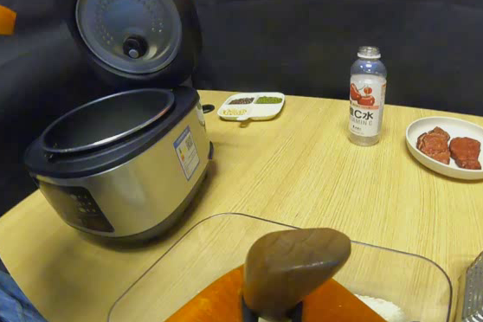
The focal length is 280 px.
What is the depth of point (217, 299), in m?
0.096
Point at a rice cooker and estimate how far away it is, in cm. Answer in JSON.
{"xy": [119, 156], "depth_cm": 23.9}
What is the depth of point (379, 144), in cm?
49.0
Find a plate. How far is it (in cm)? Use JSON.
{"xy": [461, 128], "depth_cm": 47.7}
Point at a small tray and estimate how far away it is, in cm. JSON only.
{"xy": [250, 111], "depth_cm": 65.5}
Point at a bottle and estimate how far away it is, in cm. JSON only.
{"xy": [369, 72], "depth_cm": 43.9}
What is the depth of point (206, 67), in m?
0.900
